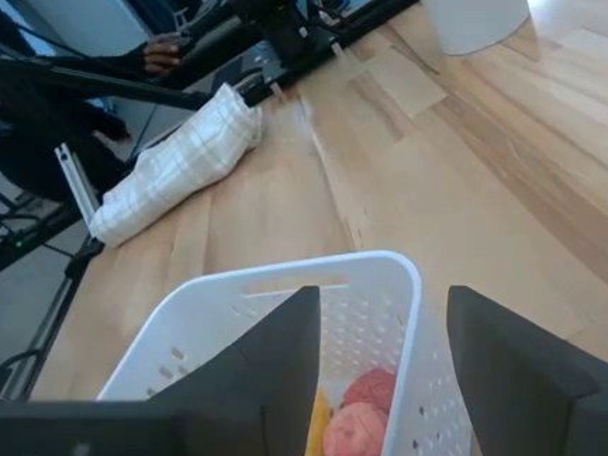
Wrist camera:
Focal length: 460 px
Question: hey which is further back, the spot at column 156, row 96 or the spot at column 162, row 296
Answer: That would be the spot at column 156, row 96.

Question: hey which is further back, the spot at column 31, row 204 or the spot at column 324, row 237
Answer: That would be the spot at column 31, row 204.

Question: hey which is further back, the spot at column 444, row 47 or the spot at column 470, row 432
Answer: That would be the spot at column 444, row 47.

